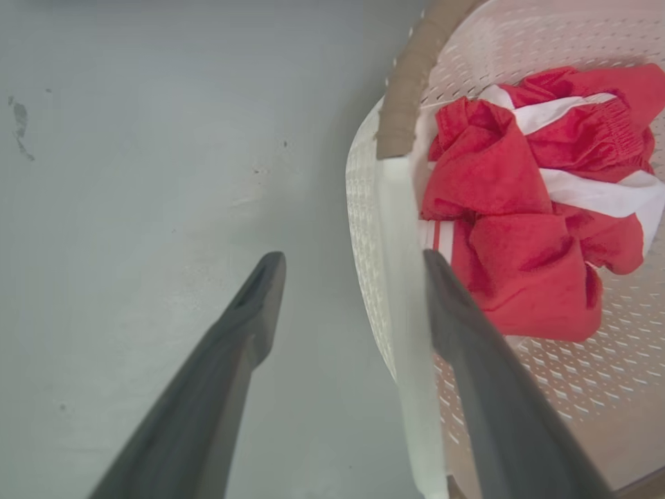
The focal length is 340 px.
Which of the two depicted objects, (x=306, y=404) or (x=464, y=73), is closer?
(x=464, y=73)

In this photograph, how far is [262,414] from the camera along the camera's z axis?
26.9 cm

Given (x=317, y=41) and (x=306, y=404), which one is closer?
(x=317, y=41)

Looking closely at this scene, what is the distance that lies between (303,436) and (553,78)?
0.337 metres

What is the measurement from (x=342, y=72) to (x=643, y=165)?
232 mm

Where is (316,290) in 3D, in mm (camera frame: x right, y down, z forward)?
(-11, 30, 248)

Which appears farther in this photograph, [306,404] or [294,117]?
[306,404]

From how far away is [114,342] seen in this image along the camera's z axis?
23.9 cm

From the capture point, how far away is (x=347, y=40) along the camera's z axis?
0.209m

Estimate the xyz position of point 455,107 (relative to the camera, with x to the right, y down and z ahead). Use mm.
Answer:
(89, -103, 235)

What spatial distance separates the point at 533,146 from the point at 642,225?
4.11 inches

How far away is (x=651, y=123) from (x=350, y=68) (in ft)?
0.851

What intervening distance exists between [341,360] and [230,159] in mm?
165

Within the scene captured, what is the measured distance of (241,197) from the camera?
0.220 metres

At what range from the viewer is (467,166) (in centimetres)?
21.7

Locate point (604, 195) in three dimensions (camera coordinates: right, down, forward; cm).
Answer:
(19.2, -3.8, 22.0)

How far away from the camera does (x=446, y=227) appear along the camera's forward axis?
22.2 centimetres

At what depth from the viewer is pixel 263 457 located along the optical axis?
0.277 m

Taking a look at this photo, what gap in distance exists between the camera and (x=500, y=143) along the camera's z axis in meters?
0.211

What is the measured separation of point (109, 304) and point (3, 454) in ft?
0.520

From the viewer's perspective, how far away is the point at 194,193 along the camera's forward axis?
0.214m
